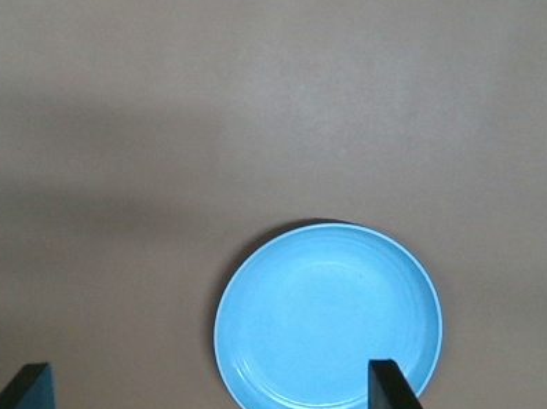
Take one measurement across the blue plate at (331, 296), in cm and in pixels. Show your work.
True size ≈ 19.7 cm
Opposite edges: (235, 400), (417, 261)
Size in the image = √((417 − 235)² + (400 − 261)²) = 229 px
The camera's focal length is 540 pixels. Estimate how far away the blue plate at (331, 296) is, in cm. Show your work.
Depth = focal length × true size / size in the image = 540 × 19.7 / 229 = 46.5 cm
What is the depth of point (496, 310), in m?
0.48
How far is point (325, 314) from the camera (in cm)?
47.4
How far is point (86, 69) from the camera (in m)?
0.44
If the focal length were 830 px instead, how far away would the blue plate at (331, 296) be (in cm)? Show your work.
Depth = focal length × true size / size in the image = 830 × 19.7 / 229 = 71.4 cm
